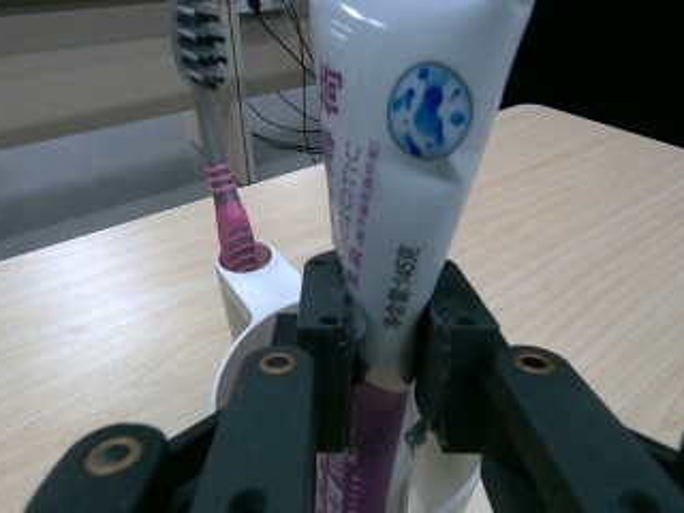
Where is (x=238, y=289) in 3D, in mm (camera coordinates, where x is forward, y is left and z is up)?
(153, 34, -11)

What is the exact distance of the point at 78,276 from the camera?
1.024 feet

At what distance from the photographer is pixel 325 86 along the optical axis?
70 millimetres

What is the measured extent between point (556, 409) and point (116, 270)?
31.8cm

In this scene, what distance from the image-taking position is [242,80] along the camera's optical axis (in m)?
1.522

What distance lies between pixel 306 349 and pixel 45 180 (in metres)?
2.106

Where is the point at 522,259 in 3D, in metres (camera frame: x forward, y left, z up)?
(0.334, -0.130, -0.002)

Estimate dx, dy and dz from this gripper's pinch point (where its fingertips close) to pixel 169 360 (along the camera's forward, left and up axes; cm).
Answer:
(13.9, 10.4, -5.0)

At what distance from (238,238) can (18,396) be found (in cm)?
16.4

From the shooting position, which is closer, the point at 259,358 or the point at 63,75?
the point at 259,358

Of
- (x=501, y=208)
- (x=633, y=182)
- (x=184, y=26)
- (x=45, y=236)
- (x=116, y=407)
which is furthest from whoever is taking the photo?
(x=45, y=236)

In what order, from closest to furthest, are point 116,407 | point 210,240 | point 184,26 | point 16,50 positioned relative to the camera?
point 184,26 → point 116,407 → point 210,240 → point 16,50

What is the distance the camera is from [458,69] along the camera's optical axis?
0.198 ft

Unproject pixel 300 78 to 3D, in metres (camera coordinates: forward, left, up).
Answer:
(1.630, 0.147, 0.630)

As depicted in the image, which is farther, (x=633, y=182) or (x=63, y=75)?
(x=63, y=75)

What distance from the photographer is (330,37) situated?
6.5 centimetres

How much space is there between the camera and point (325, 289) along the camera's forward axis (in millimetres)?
89

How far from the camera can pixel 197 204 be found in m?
0.398

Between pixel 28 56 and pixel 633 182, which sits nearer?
pixel 633 182

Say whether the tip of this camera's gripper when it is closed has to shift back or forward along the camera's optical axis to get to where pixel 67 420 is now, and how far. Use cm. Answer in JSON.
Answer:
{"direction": "forward", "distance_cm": 10.6}

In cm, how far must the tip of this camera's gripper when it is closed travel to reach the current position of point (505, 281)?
22.8

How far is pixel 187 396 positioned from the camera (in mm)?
232

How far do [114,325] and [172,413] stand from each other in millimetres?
80

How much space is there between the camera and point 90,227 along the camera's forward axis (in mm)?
1544

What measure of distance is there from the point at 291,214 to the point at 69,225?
146.2 centimetres

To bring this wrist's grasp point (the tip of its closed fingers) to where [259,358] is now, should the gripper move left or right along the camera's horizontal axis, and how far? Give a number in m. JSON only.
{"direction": "left", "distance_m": 0.022}

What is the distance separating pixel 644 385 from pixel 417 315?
0.734ft
